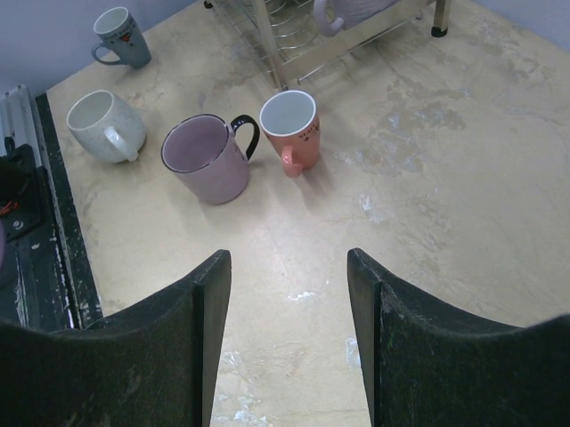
Input: Turn the picture upside down. Is the white mug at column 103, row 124 now to the left or right of the cup?
Output: right
Input: Which half of the photo should I crop off to keep the handle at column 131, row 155, left or right?
Output: right
Input: Where should a robot be, right or left of the handle, to push it away from the side edge of the picture it's nearest?
Output: left
Input: Someone sharing the camera's viewpoint is told to glance toward the white mug. With 12 o'clock straight ahead, should they glance nearer 9 o'clock or 3 o'clock?
Output: 9 o'clock
